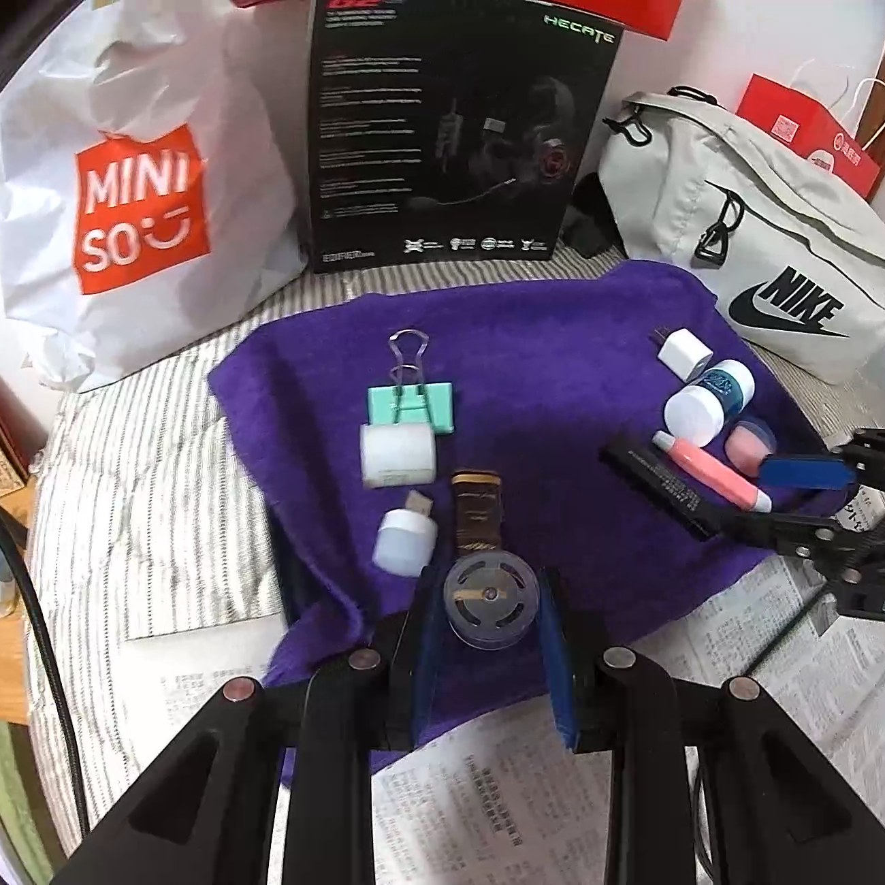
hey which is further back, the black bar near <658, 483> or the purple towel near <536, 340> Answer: the purple towel
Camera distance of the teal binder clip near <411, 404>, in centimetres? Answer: 20.3cm
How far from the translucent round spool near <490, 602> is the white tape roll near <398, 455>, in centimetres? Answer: 8.8cm
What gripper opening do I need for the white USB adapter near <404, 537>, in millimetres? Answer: 23mm
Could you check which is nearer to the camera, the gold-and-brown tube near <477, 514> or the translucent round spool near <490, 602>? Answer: the translucent round spool
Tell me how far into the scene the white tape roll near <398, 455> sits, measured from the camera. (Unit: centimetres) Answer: 17.6cm
